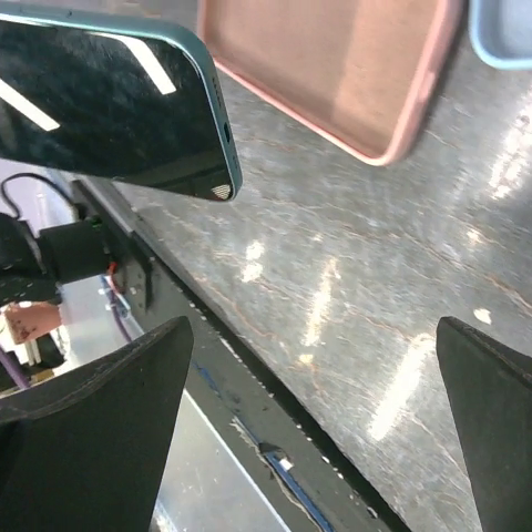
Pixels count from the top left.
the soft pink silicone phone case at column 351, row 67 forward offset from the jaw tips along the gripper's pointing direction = 4.4 inches
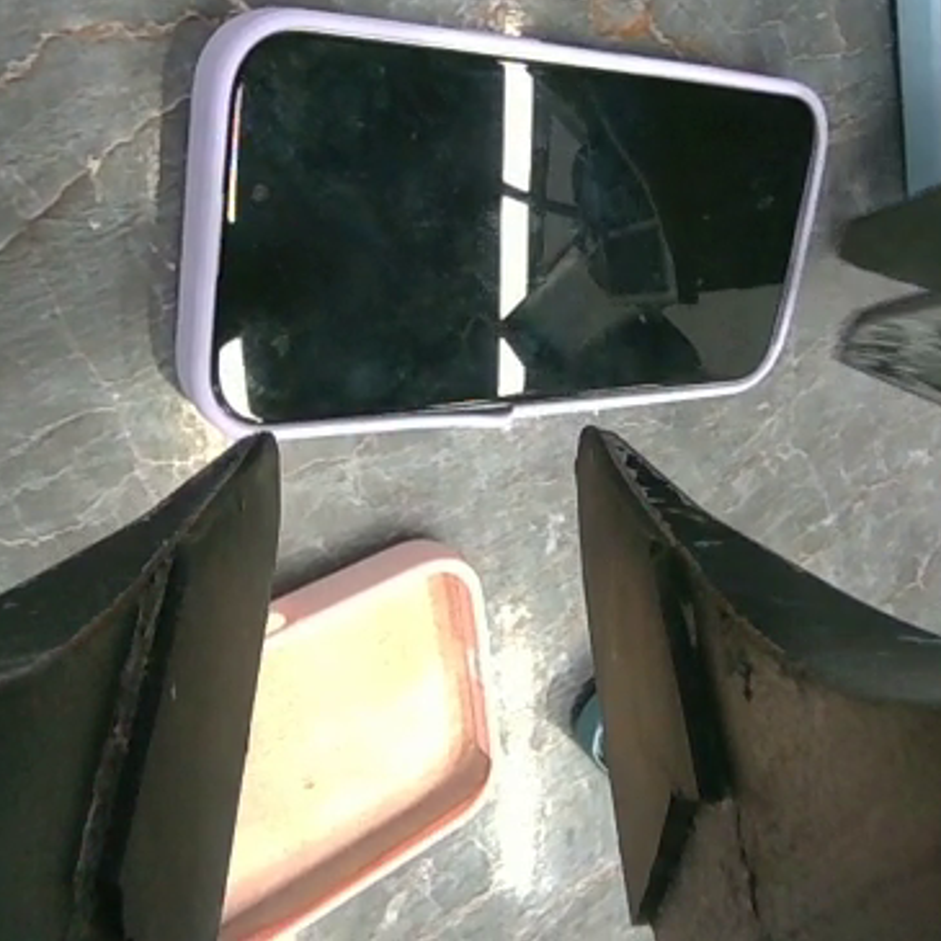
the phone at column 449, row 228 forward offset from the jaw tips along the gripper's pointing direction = 2.2 inches
